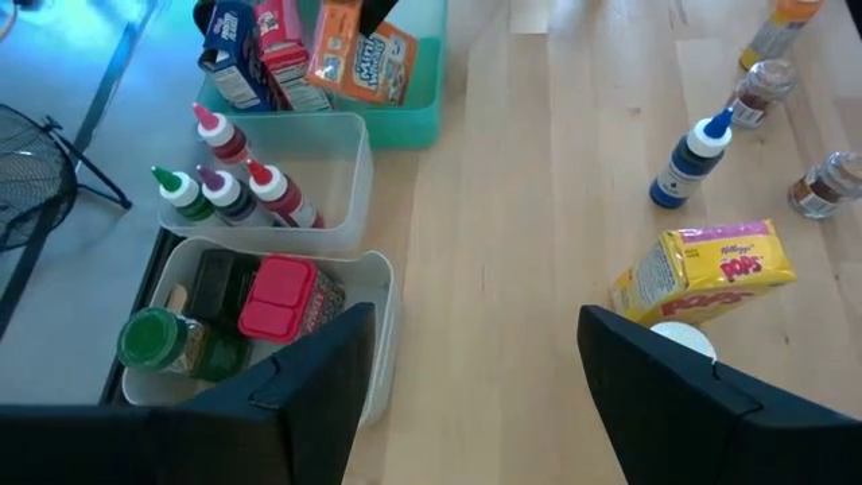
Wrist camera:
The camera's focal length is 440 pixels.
Query: If you use the green-lidded jar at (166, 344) as a reference, is the orange cereal box at (360, 66) on the left or the right in the photo?
Result: right
Query: With the red box at (286, 55) fixed, is moving the gripper to the right what it would take to align them? Write 1 for yes and 0 for no.
Result: 0
Query: Considering only up and down in the image, which one takes the gripper toward the orange cereal box at (360, 66)?
Result: up
